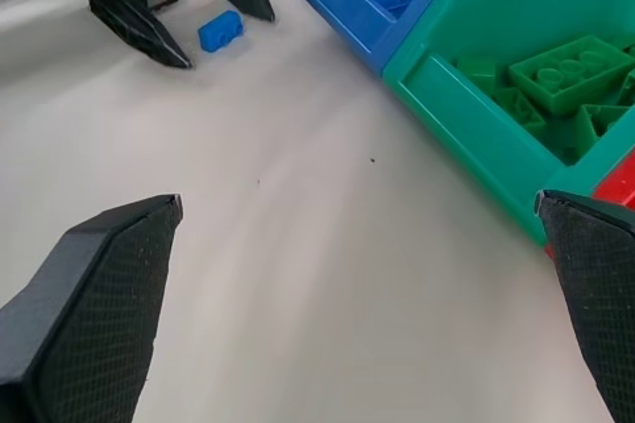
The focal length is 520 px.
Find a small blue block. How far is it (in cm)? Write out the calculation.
Location: (216, 33)
Opposite edges: (200, 43), (240, 20)
Size in pixels = sqrt((240 - 200)**2 + (43 - 20)**2) = 46 px
True size ~ 3.1 cm
Distance = focal length * true size / size in pixels = 520 * 3.1 / 46 = 35.0 cm
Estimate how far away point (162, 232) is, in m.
0.091
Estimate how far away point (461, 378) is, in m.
0.184
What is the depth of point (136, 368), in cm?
7.7
